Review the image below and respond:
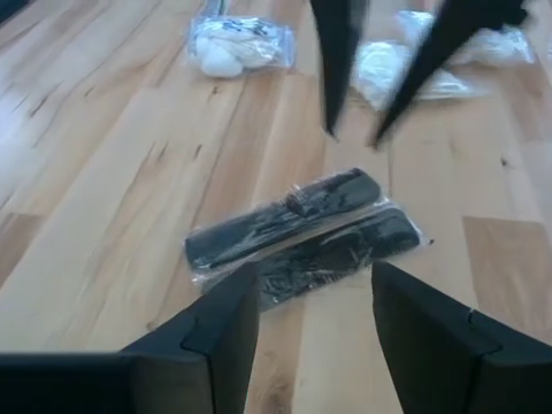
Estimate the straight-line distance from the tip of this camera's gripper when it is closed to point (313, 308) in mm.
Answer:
91

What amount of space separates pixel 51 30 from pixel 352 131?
1.238 ft

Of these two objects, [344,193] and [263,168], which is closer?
[344,193]

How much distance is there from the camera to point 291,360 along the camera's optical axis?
17.8cm

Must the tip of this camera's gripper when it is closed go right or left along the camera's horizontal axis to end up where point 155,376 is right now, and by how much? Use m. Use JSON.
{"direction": "left", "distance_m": 0.025}

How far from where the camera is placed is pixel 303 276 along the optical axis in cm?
20.5

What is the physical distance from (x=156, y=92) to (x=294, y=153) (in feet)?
0.488

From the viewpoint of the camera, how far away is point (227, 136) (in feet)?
0.942

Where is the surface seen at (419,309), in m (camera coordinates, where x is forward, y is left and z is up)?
(0.075, -0.029, -0.021)

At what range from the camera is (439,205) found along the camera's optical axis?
22.8cm

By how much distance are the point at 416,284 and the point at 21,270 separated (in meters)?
0.231

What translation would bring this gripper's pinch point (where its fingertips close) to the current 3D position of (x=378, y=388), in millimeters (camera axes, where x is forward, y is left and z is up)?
(57, -33, -62)

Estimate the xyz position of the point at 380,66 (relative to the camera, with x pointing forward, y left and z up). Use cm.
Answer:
(29.2, -8.3, 11.1)

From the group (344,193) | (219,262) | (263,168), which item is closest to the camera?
(219,262)

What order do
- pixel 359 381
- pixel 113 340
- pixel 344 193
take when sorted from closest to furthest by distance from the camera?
pixel 359 381 < pixel 113 340 < pixel 344 193

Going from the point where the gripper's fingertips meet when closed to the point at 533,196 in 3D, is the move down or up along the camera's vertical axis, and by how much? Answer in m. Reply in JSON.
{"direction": "up", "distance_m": 0.027}

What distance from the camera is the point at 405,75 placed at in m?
0.154

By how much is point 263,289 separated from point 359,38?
134 mm

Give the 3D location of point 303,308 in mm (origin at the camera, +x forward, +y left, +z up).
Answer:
(194, -14, -53)

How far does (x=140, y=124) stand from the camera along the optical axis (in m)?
0.305

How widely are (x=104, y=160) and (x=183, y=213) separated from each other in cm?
8.8

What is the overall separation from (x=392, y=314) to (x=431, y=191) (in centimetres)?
16.9

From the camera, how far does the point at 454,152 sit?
10.09 inches

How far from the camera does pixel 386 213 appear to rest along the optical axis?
0.227m

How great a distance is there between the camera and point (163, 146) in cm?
28.5

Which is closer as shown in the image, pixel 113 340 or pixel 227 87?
pixel 113 340

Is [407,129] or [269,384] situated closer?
[269,384]
